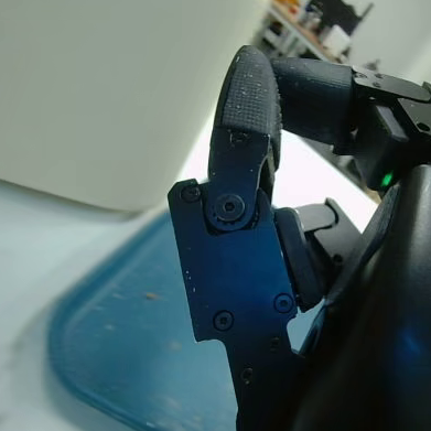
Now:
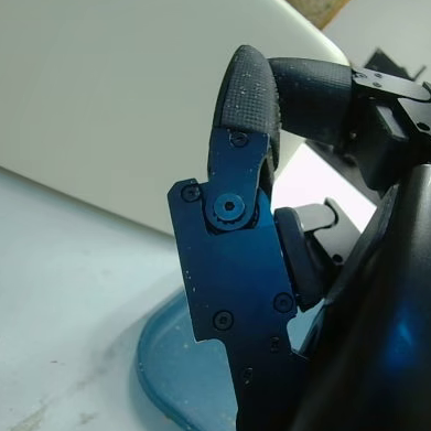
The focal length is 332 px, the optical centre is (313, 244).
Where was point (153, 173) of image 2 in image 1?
[46, 131]
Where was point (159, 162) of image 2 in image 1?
[51, 117]
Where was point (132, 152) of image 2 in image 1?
[15, 106]
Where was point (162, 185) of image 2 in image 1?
[60, 145]
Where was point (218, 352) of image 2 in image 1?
[150, 329]
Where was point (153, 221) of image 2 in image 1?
[57, 188]
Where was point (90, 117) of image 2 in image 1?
out of view
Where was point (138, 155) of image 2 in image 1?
[22, 110]
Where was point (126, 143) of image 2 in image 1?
[4, 96]
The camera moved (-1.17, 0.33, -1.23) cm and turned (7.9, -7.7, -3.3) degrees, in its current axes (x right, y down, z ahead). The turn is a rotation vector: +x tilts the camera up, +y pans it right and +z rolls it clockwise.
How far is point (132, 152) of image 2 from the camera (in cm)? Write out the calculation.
Match in image 1: (15, 106)
Lens distortion: too large to triangulate
Depth ≈ 19.8 cm
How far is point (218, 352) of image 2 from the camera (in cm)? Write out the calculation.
Match in image 1: (150, 329)
Lens distortion: small
Corrected for the turn = (150, 329) rotated by (-7.9, 7.7, 3.3) degrees = (191, 365)
Parallax in x = 191 - 218 = -27 px
Pixels from centre = 191 - 313 = -122 px
Depth = (focal length × move right - pixels from centre × move ahead) / parallax = (332 × (-1.17) - (-122) × (-1.23)) / (-27) = (-388.44 - 150.06) / (-27) = -538.5 / (-27) = 19.9 cm
